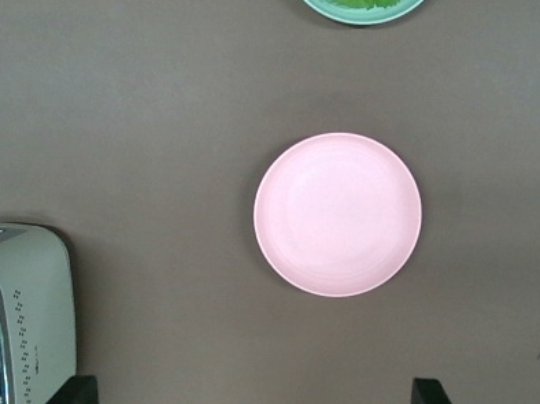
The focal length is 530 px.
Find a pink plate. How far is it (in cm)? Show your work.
Position in the image: (337, 214)
Opposite edges: (254, 215), (422, 215)
Apparent size = 422 - 254 = 168 px
Physical size ≈ 20.3 cm
Distance = focal length * physical size / apparent size = 530 * 20.3 / 168 = 64.0 cm
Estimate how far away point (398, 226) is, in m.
0.650
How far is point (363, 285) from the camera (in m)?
0.656
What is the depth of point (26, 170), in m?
0.647
